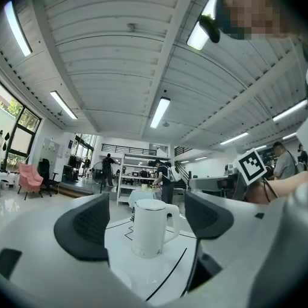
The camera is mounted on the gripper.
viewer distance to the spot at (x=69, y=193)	227.4 centimeters
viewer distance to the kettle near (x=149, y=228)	29.1 centimeters
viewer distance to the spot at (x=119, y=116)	272.3 centimeters
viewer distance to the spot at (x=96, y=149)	419.9 centimeters
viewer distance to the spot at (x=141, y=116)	270.2 centimeters
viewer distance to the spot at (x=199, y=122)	277.8 centimeters
